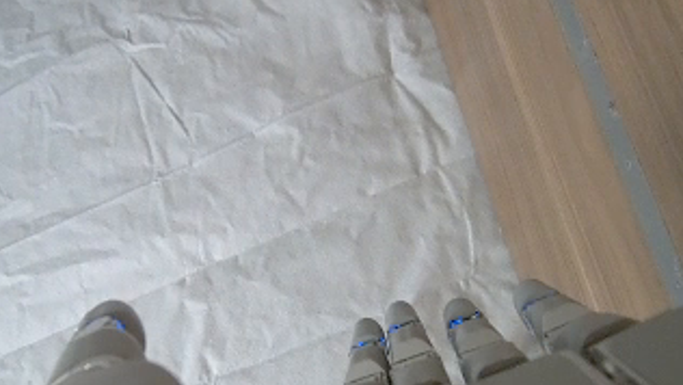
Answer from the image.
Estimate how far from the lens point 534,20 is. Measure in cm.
30.5 centimeters.

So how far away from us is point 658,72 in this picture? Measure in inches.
8.0 inches.

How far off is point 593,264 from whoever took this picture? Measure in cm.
30.5 centimeters.

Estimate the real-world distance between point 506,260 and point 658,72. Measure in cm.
30.5 centimeters.

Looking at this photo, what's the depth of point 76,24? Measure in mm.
653 millimeters.

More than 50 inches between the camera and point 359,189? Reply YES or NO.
NO.

